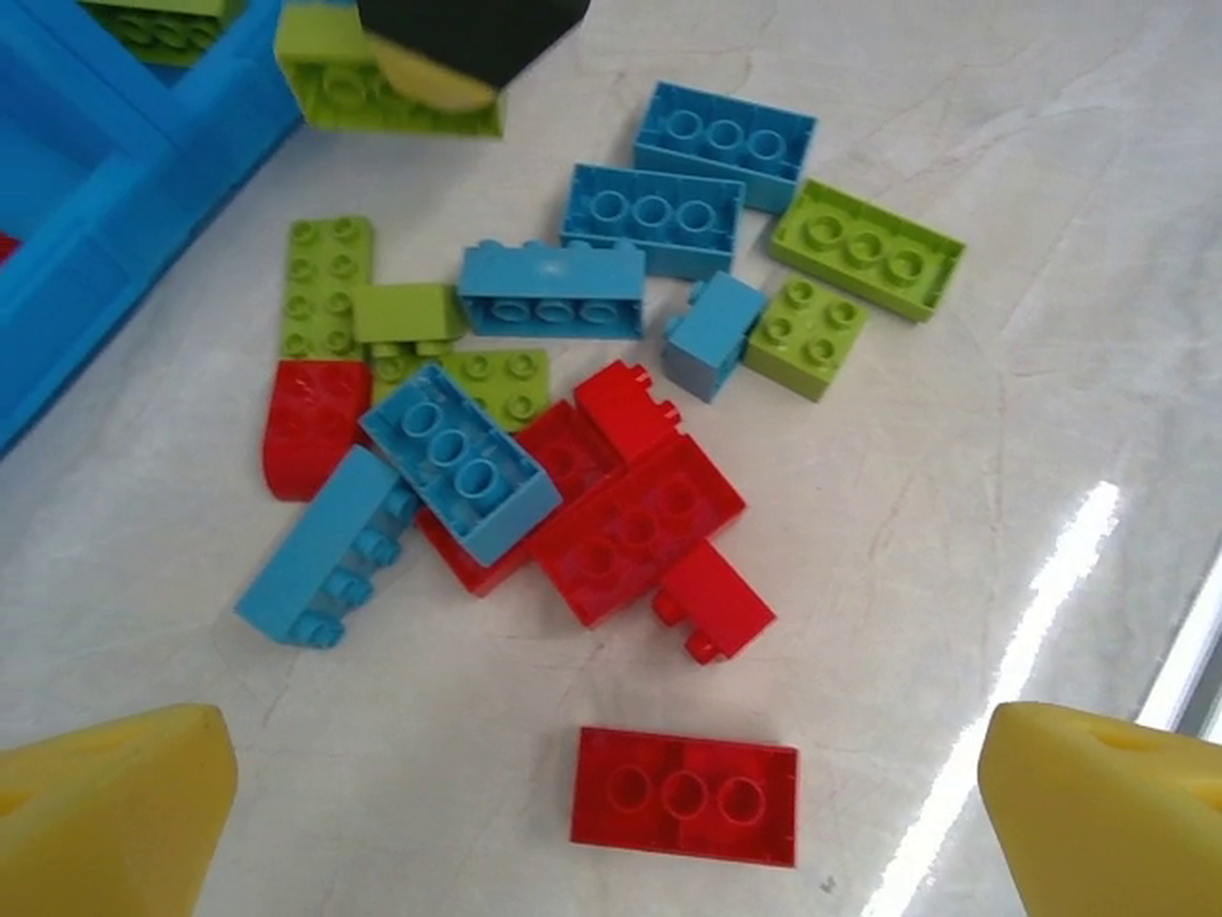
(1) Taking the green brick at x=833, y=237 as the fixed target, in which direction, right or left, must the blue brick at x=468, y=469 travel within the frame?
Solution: Right
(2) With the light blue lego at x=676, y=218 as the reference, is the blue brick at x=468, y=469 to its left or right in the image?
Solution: Left
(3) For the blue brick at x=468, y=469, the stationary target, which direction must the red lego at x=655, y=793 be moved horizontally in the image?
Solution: Left
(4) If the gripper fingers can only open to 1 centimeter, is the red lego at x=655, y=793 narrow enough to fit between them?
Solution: Nope
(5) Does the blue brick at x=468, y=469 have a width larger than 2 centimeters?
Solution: Yep
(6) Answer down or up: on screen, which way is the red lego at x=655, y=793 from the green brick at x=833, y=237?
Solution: Down
